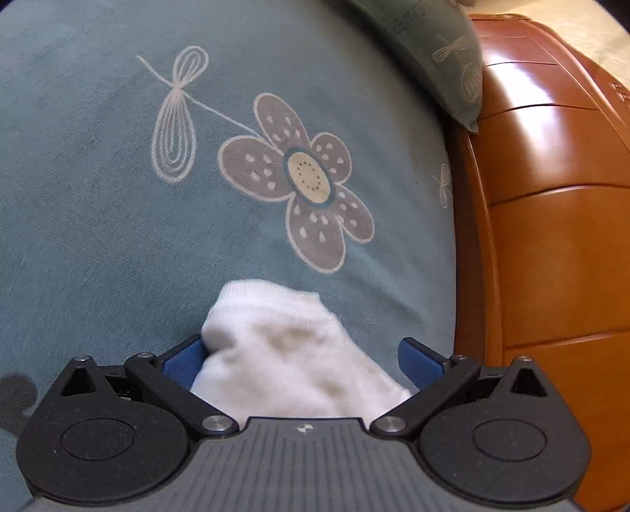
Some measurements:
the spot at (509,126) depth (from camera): 465 millimetres
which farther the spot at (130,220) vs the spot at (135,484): the spot at (130,220)
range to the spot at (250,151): 191 millimetres
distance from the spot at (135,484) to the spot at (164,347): 99 millimetres
